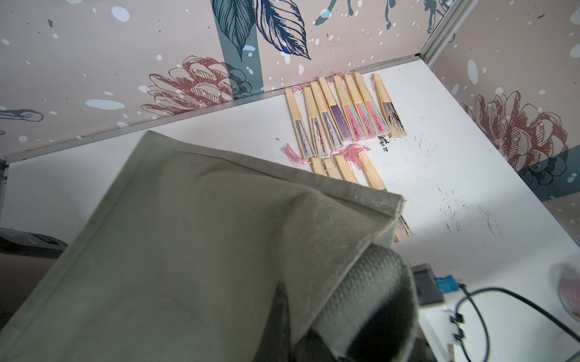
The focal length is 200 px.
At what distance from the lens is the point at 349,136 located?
1.657 feet

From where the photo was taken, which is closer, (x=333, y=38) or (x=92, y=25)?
(x=92, y=25)

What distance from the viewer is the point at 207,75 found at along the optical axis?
0.488 m

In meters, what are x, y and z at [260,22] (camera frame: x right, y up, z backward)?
(-0.060, 0.311, -0.434)

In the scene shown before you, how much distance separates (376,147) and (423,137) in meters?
0.138

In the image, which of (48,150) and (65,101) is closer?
(65,101)

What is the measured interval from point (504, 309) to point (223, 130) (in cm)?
67.5

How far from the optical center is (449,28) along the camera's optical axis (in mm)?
603

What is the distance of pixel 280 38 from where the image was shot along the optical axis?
1.566 feet

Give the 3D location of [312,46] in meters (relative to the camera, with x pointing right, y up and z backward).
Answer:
(0.061, 0.319, -0.525)

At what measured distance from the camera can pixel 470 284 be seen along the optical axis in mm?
398

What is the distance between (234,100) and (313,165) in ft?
0.948

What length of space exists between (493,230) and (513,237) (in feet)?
0.136

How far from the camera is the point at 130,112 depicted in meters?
0.488

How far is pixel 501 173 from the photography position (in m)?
0.503

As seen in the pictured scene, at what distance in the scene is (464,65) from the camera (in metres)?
0.601

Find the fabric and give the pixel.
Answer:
[188, 235]

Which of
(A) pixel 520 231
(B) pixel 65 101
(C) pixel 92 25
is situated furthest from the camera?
(A) pixel 520 231
